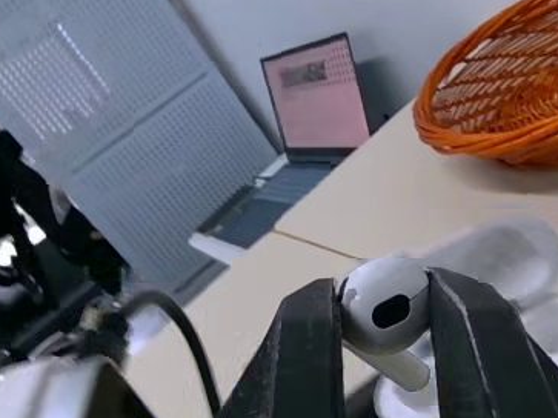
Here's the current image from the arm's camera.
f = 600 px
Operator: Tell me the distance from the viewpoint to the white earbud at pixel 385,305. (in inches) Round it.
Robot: 4 inches
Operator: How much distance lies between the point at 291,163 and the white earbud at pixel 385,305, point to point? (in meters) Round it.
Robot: 1.15 meters
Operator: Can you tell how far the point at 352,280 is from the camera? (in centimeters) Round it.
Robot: 10 centimeters
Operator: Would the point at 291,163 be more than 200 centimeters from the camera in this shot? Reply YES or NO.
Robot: NO
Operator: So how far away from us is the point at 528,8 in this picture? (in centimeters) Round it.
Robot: 58 centimeters
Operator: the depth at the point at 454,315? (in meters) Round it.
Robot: 0.08 meters
